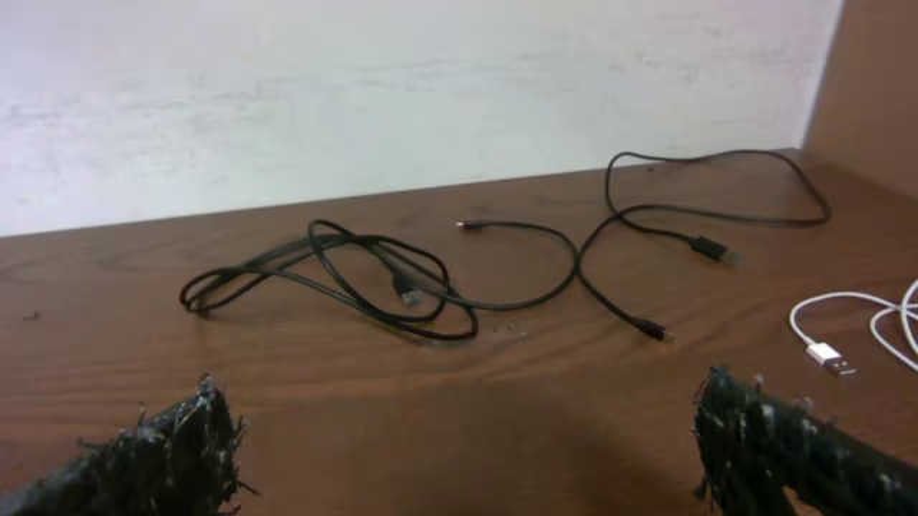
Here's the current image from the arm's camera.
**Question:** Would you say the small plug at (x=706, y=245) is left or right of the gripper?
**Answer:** right

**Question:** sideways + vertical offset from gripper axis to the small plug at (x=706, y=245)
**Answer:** 23.4 centimeters to the right and 10.1 centimeters down

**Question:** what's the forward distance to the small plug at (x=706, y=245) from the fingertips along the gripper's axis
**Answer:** 32.9 centimeters

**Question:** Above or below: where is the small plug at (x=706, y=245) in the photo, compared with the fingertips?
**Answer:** above

